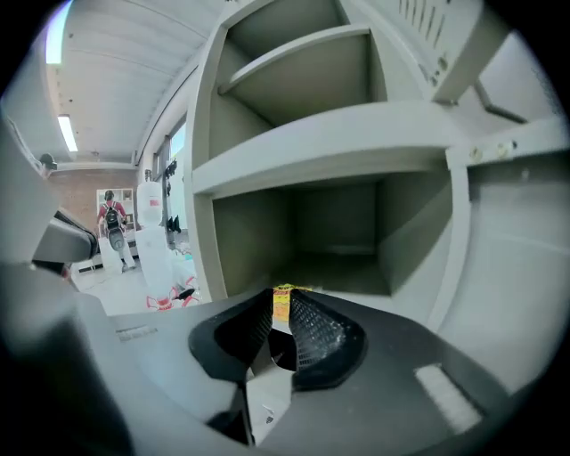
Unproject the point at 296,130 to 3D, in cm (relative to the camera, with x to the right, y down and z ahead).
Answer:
(0.9, -6.7, 8.3)

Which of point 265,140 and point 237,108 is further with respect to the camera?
point 237,108

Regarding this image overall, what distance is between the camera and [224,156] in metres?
0.118

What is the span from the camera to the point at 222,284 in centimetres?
18.9

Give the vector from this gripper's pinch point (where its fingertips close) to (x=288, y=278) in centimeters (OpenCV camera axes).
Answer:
(1.9, 9.1, 24.0)

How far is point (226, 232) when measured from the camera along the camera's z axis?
223 mm

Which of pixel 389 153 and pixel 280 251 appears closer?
pixel 389 153

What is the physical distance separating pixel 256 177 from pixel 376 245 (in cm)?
43.4

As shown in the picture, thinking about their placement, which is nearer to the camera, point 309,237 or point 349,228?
point 349,228

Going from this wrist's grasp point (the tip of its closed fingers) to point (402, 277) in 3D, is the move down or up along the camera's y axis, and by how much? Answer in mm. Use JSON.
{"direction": "down", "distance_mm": 28}

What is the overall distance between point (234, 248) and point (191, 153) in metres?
0.172

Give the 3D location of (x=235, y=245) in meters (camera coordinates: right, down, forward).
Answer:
(-0.090, 0.039, 0.243)

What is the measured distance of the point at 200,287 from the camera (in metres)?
0.180

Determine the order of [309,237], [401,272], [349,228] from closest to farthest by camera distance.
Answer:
[401,272], [349,228], [309,237]

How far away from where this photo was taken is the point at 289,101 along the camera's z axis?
254mm

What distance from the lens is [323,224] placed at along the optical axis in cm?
48.3

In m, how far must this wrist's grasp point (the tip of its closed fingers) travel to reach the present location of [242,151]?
0.121

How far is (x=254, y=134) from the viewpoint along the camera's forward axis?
28.5 cm

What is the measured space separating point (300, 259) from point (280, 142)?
42.4 cm

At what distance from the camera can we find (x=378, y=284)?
0.823ft

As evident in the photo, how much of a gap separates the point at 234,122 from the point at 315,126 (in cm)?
24.0

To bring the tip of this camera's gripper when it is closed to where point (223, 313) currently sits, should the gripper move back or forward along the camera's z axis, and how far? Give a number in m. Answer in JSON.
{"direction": "back", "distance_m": 0.050}

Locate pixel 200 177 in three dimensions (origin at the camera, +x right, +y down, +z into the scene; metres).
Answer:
(-0.099, -0.057, 0.142)

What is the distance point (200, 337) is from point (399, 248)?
27.4 cm

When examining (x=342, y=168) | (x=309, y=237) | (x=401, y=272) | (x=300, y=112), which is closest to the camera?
(x=342, y=168)

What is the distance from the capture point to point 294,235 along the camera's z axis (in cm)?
50.1

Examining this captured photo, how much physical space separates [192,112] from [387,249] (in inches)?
17.67
